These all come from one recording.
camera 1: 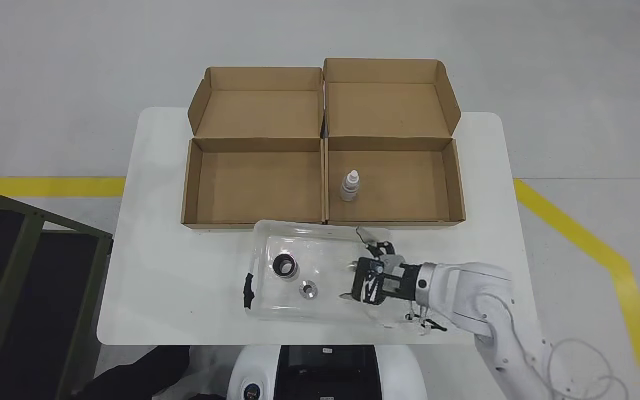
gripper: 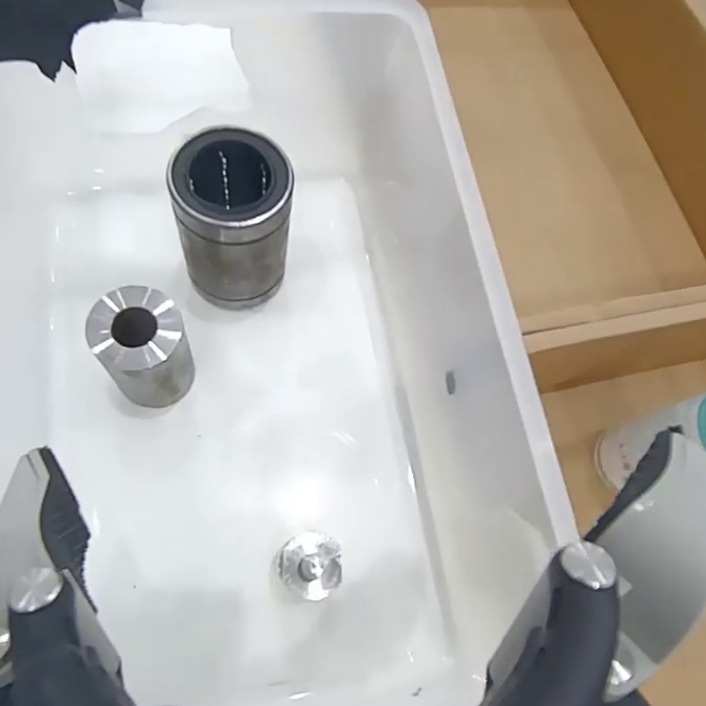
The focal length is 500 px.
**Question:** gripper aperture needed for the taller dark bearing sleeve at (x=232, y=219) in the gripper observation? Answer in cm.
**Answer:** 4.7 cm

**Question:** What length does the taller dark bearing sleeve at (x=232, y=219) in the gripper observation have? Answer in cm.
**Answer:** 7.9 cm

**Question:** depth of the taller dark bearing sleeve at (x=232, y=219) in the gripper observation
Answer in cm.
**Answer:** 19.5 cm

